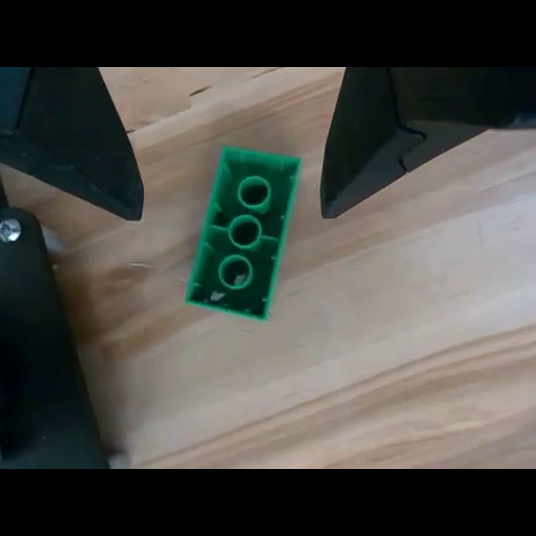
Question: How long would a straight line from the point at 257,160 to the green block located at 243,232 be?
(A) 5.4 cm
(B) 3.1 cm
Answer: B

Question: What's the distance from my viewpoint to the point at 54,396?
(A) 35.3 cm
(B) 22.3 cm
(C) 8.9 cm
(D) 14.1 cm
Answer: D

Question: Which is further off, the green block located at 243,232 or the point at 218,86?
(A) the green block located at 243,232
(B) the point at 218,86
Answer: B

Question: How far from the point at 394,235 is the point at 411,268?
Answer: 1.6 cm

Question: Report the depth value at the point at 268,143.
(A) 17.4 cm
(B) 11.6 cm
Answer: A

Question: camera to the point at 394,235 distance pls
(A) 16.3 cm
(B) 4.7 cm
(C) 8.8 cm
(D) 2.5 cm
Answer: A

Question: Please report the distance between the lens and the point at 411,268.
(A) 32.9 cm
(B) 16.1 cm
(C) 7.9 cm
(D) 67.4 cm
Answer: B

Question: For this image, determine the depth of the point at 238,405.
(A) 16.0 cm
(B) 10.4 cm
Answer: A

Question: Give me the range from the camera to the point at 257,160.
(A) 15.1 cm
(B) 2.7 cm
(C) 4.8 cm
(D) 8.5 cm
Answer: A

